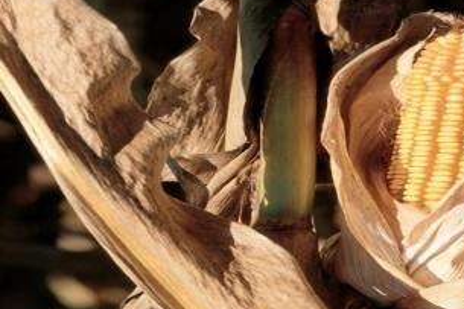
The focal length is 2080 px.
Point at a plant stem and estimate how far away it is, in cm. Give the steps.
Pixel: (289, 122)
Endpoints: (285, 222), (294, 8)
Apparent span = √((294 - 285)² + (222 - 8)²) = 214 px
Physical span ≈ 8.9 cm
Depth = focal length · physical span / apparent span = 2080 · 8.9 / 214 = 86.5 cm
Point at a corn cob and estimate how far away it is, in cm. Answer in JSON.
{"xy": [452, 110], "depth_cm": 84.0}
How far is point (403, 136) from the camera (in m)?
0.85
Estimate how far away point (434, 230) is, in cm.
83.3
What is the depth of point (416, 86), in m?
0.85
